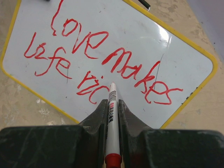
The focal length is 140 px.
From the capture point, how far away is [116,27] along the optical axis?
180 mm

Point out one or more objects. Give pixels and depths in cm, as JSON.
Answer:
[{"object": "marker", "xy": [112, 101], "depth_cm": 13.4}]

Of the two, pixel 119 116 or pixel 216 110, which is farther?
pixel 216 110

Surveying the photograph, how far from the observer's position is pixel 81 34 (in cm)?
18.9

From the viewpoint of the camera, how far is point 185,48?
177 millimetres

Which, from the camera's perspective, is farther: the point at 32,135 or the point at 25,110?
the point at 25,110

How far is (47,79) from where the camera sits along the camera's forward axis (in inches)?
8.61

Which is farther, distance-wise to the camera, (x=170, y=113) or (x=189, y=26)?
(x=189, y=26)

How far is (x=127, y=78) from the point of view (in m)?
0.19

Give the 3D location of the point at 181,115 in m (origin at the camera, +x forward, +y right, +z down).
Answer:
(0.396, 0.193, 0.085)

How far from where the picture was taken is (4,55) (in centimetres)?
22.3

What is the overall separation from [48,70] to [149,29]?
160 millimetres

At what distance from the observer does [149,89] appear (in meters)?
0.19

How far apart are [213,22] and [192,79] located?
1.506 ft

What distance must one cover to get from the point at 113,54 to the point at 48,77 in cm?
11.0

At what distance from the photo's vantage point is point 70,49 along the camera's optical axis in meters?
0.20

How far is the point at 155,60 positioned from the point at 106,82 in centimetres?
7.4

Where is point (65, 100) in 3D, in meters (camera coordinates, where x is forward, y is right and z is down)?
(0.223, -0.081, 0.023)
